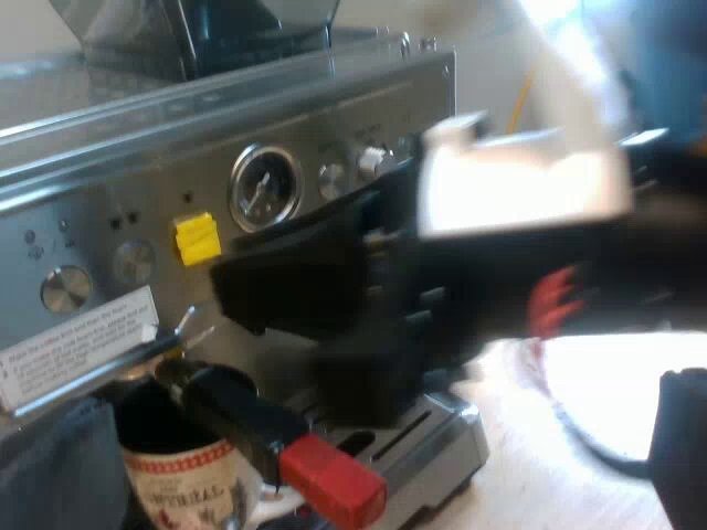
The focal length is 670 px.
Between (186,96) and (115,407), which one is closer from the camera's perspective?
(186,96)

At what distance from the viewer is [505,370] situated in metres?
0.638

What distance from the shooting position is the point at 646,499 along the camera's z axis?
0.492 meters

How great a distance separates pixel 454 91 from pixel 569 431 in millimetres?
306

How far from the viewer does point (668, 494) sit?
11.4cm

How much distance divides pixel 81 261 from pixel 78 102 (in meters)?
0.113

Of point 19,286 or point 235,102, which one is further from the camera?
point 235,102

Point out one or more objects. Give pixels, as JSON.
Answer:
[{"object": "white boxy block", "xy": [519, 182]}, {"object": "blurred red marking", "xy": [552, 304]}]

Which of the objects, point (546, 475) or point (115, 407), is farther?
point (546, 475)

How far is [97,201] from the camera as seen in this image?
0.865 ft

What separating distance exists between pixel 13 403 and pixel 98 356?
0.036 m

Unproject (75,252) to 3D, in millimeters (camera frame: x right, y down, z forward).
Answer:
(-111, -11, 262)

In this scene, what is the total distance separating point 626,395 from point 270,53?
0.424 m

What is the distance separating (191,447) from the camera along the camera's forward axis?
351mm

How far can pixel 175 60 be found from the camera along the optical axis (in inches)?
14.05

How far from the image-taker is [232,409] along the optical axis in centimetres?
30.8

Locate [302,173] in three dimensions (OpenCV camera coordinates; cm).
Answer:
(-3.0, -5.4, 33.8)

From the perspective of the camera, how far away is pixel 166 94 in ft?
0.939
